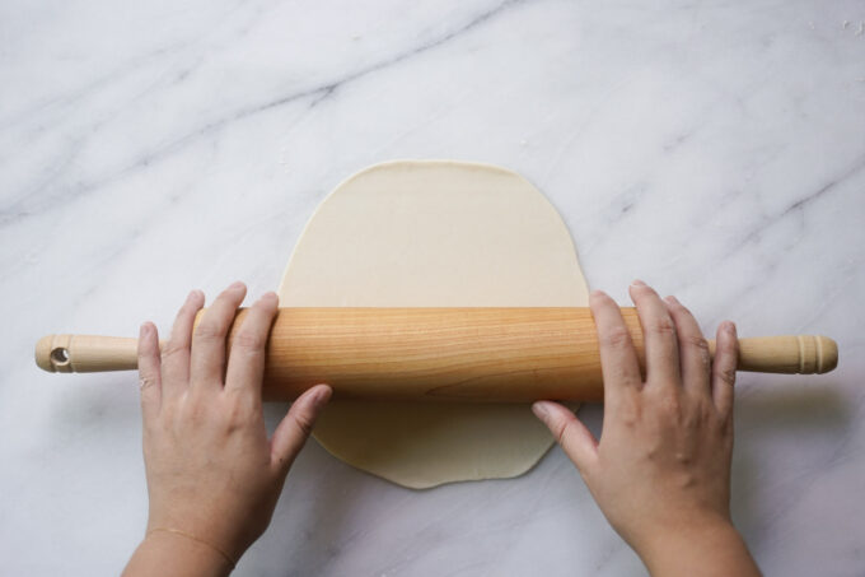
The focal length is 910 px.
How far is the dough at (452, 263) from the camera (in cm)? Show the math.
Opposite edges: (432, 162), (432, 487)
Actual size ≈ 19.9 cm
Apparent size = 487 - 162 = 325 px
Depth = focal length * actual size / apparent size = 910 * 19.9 / 325 = 55.7 cm
